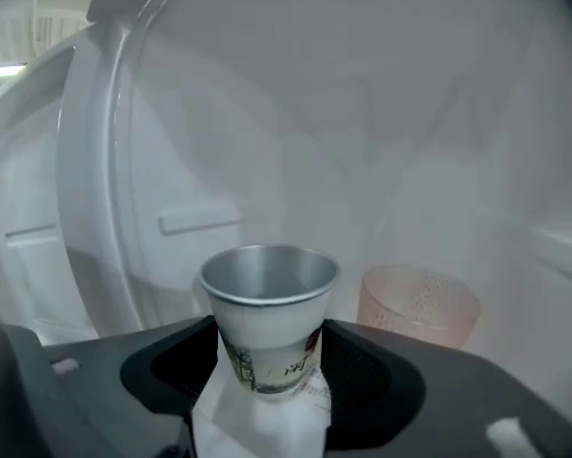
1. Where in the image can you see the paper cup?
(267,304)
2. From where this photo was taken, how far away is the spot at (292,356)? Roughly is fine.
Looks like 7 centimetres.
